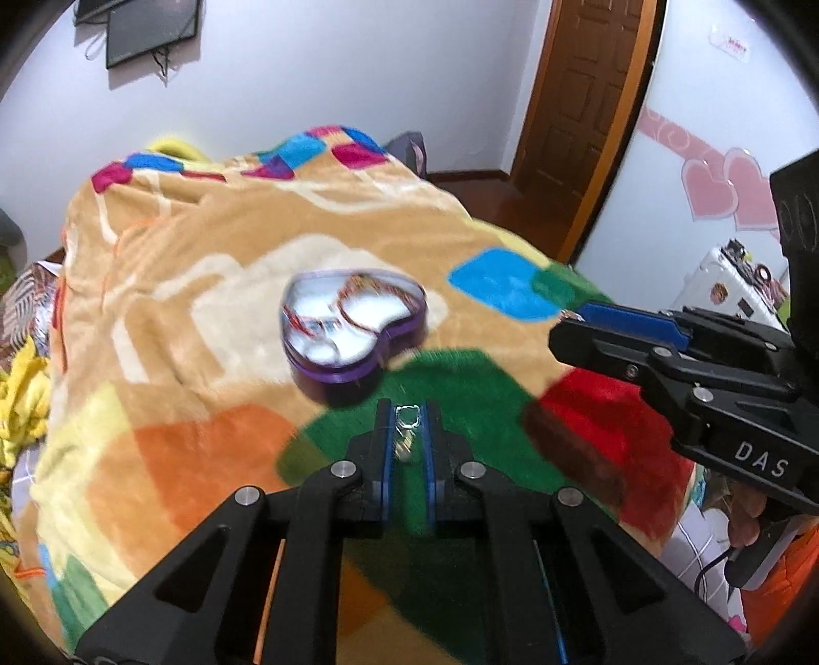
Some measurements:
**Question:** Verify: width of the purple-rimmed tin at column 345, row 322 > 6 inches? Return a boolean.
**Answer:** false

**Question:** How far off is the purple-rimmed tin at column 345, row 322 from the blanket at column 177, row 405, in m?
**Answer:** about 0.122 metres

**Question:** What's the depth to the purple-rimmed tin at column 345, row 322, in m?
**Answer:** about 0.202 metres

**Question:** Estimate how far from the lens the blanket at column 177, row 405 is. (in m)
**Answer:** about 0.145 metres

